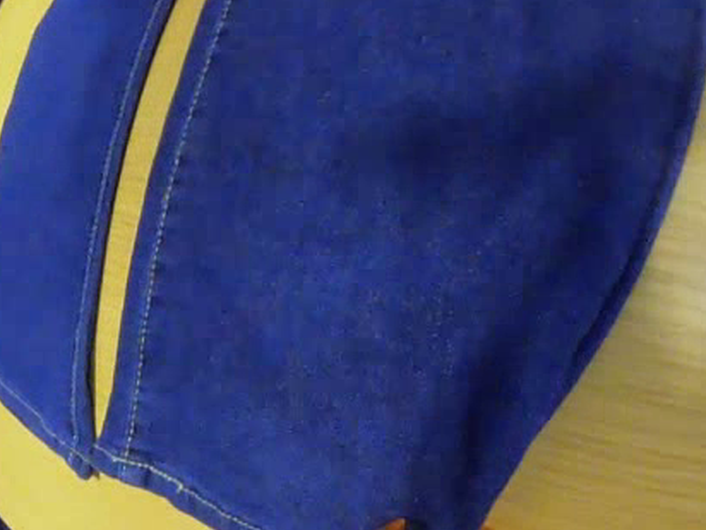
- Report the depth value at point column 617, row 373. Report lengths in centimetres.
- 11.8 cm
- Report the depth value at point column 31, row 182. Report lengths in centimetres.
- 26.7 cm
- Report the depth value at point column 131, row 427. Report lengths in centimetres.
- 20.8 cm
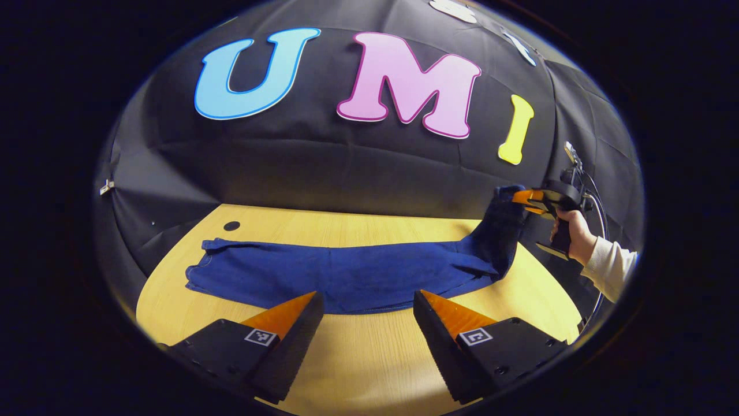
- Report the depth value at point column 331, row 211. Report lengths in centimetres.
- 56.7 cm
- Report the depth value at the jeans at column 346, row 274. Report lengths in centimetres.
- 34.8 cm
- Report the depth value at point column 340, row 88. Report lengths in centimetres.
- 30.0 cm
